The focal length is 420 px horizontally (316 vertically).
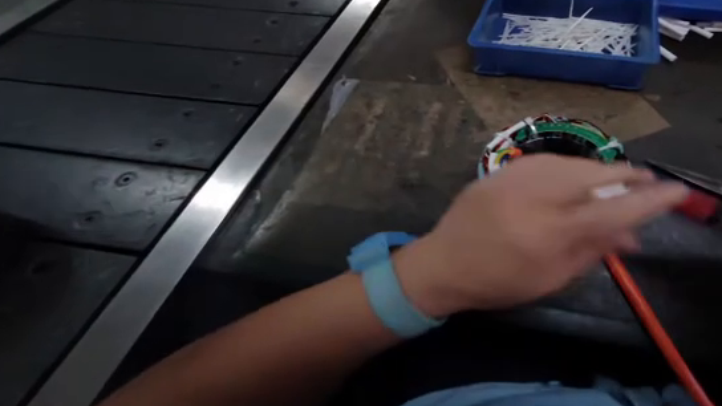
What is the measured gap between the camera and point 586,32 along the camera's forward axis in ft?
1.304

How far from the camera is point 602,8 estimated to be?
0.375m

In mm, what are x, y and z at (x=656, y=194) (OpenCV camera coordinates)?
(140, 1, 179)

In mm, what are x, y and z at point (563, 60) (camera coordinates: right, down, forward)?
(192, -180, 355)

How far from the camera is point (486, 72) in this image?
1.391 feet

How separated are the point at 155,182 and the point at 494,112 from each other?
0.346 m

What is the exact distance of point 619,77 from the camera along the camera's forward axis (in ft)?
1.140

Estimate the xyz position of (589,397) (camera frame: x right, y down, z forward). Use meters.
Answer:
(0.193, 0.217, 0.380)

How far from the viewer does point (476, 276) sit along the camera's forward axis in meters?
0.218

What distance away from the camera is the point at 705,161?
32.0cm

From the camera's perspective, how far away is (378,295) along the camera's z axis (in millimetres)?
247

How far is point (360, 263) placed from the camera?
263 mm

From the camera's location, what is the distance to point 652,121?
349mm
